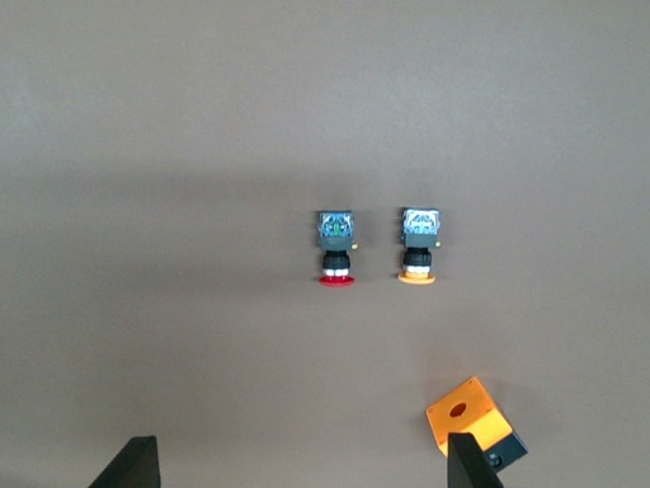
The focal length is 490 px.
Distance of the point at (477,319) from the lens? about 21.3 inches
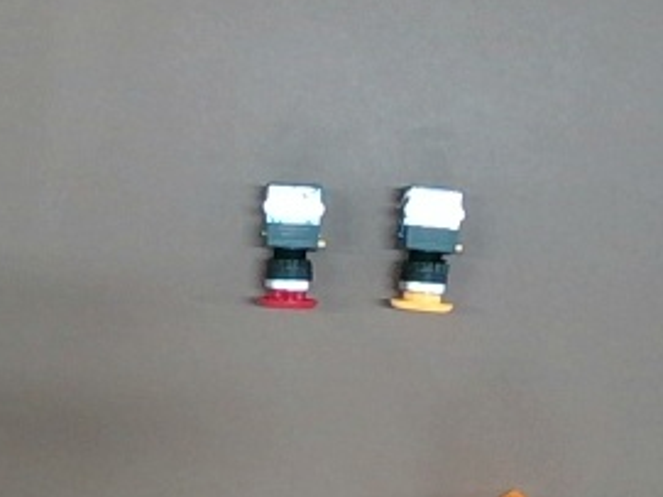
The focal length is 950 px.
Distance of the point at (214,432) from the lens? about 24.1 inches
